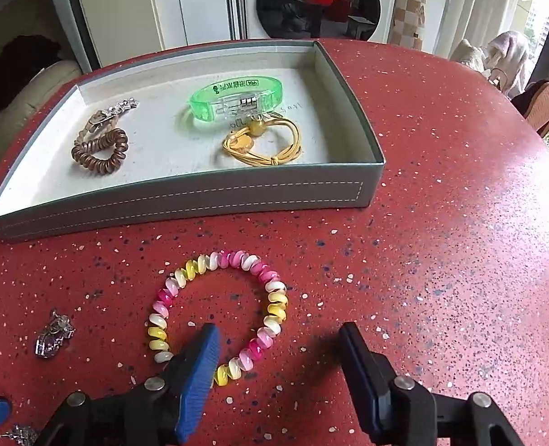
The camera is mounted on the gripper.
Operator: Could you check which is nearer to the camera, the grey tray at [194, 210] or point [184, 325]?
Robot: Point [184, 325] is closest.
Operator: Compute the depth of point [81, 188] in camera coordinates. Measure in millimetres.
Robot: Depth: 181 mm.
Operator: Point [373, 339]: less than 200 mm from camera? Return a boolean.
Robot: true
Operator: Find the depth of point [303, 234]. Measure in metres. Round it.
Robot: The depth is 0.15 m.
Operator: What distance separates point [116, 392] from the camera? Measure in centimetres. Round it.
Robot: I'd estimate 10 cm.
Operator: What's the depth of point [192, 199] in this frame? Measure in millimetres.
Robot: Estimated at 146 mm.
